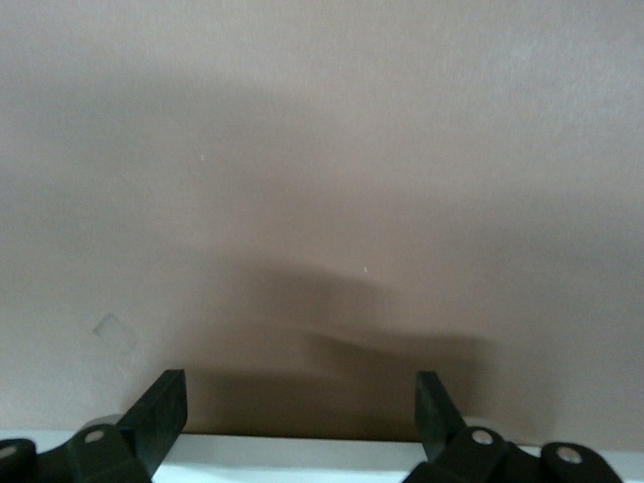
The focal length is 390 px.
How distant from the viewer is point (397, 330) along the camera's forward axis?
209 mm

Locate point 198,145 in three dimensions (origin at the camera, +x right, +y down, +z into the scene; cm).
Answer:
(-6.0, -4.7, 18.3)

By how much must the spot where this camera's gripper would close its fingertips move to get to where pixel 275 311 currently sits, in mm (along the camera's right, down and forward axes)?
(-17, -27, 48)

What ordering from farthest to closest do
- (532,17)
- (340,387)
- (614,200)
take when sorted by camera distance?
(340,387)
(614,200)
(532,17)

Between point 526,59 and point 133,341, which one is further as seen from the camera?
point 133,341

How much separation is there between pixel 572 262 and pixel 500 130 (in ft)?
0.245

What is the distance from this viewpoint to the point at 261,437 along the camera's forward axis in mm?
245

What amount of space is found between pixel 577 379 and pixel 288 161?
193 mm

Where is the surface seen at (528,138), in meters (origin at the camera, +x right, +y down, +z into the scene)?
(0.089, -0.047, 0.169)

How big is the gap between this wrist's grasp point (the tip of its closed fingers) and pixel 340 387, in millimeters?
68

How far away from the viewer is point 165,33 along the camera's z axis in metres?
0.168

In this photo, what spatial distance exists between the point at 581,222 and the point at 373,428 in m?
0.160

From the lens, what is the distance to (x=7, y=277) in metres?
0.220

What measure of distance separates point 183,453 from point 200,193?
0.522ft

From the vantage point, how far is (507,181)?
0.176 metres

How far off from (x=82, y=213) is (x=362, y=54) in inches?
6.34

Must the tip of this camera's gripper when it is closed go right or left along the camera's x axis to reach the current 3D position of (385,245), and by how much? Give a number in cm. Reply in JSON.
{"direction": "right", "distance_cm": 4.0}

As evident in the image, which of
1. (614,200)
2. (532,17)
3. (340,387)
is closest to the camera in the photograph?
(532,17)

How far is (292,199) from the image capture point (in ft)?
0.619

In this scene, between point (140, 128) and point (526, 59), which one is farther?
point (140, 128)

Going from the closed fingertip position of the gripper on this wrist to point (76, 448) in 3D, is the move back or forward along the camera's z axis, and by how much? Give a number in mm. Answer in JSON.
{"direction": "back", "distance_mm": 65}

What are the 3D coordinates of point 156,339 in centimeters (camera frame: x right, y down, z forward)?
(-9.8, 5.5, 22.6)

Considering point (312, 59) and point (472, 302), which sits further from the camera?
point (472, 302)

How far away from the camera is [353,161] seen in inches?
7.07

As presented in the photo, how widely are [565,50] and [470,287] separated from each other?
110 mm

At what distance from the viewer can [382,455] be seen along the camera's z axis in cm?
22.6

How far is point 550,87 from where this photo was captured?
0.161 m
